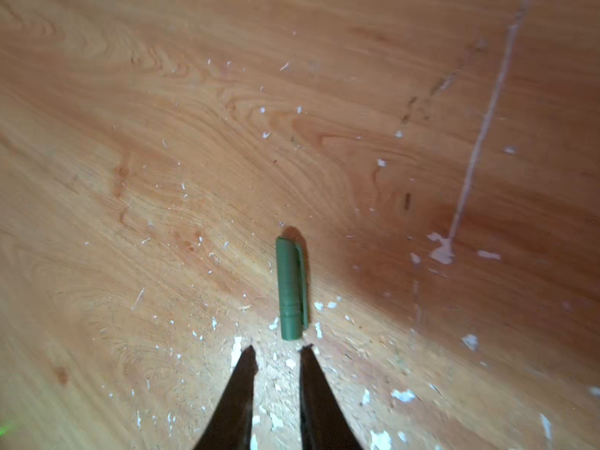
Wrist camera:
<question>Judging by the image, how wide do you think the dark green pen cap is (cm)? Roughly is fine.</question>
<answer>~2 cm</answer>
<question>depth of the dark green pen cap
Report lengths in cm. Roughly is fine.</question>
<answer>~16 cm</answer>
